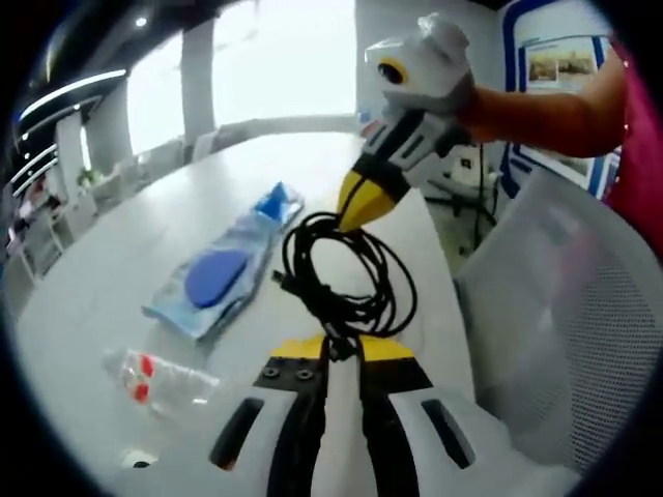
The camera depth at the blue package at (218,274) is 10.3 in.
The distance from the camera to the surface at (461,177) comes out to 57.6 in.
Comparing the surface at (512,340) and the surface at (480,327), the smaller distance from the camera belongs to the surface at (512,340).
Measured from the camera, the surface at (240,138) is 88.5 in away.
